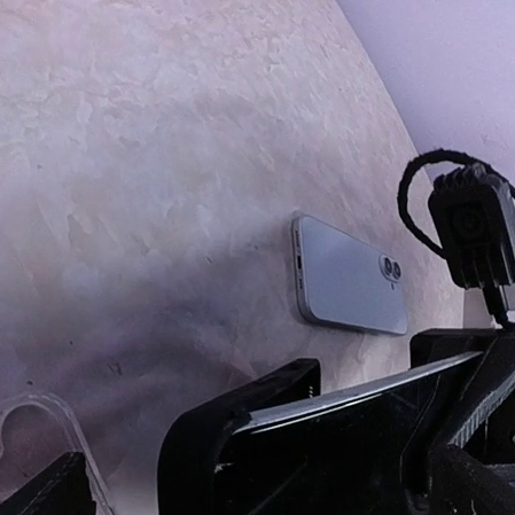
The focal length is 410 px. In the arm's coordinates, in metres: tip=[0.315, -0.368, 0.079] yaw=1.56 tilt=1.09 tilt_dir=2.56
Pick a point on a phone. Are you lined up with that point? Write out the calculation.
Phone: pixel (349, 281)
Going straight down, the gripper lands at: (259, 476)
Error right in the image: about 0.163 m
Error up in the image: about 0.115 m
Image right, in the arm's axes = (cos(yaw), sin(yaw)) = (cos(1.56), sin(1.56)) = (0.011, 1.000)
Image up, in the arm's axes = (-sin(yaw), cos(yaw)) = (-1.000, 0.011)
Move = error right * image right + error up * image up = 0.163 * (0.011, 1.000) + 0.115 * (-1.000, 0.011) = (-0.113, 0.164) m
Target = tip + move = (0.315, -0.368) + (-0.113, 0.164) = (0.202, -0.204) m
Length of the move = sqrt((-0.113)^2 + 0.164^2) = 0.199 m
Lined up (within 0.02 m)? 0.199 >= 0.02, so no
